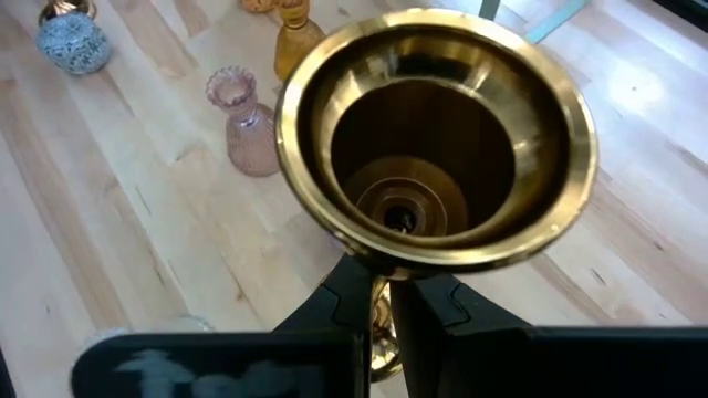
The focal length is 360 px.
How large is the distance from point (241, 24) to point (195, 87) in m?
0.100

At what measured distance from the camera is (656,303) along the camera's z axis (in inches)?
11.31

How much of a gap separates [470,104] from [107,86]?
0.451 meters

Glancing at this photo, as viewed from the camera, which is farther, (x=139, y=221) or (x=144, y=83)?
(x=144, y=83)

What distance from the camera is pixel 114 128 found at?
0.381 m

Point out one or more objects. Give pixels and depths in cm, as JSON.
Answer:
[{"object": "gold candlestick", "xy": [435, 139], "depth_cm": 10.1}]

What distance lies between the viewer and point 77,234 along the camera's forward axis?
33.8 cm

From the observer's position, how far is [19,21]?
453 millimetres

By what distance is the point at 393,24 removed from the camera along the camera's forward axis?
8.1cm

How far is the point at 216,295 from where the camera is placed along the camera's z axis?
310 mm

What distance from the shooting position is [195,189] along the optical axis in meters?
0.349

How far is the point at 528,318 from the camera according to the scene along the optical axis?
0.951 feet

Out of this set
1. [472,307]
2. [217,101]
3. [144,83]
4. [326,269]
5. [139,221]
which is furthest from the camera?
[144,83]

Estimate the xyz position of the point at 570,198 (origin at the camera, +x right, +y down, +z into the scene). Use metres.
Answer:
(0.040, 0.000, 0.066)

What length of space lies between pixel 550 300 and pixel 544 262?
0.103ft

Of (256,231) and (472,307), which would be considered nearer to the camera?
(472,307)

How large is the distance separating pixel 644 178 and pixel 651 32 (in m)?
0.184

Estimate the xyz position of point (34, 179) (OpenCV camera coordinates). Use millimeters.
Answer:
(-326, -21, 364)
